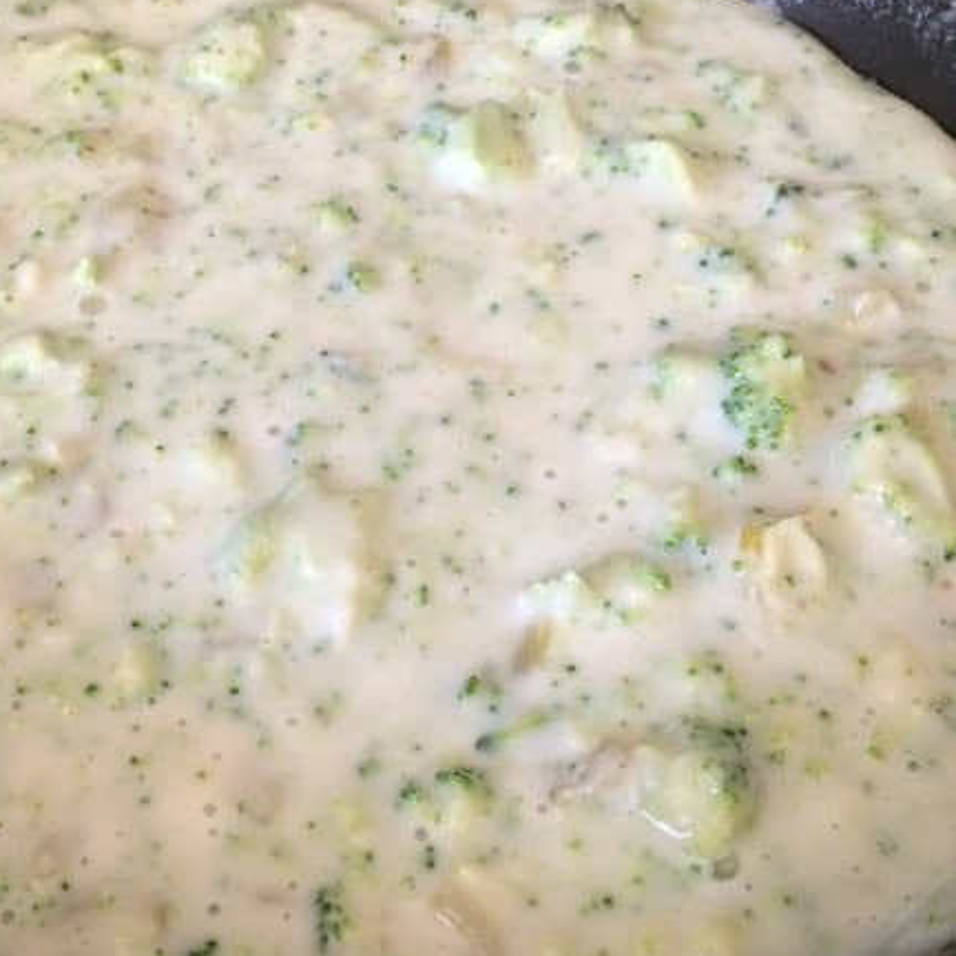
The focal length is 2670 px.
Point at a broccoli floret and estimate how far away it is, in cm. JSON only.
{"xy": [762, 388], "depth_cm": 49.9}
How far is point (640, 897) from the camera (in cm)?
44.4
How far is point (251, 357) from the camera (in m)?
0.522
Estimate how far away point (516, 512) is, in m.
0.492
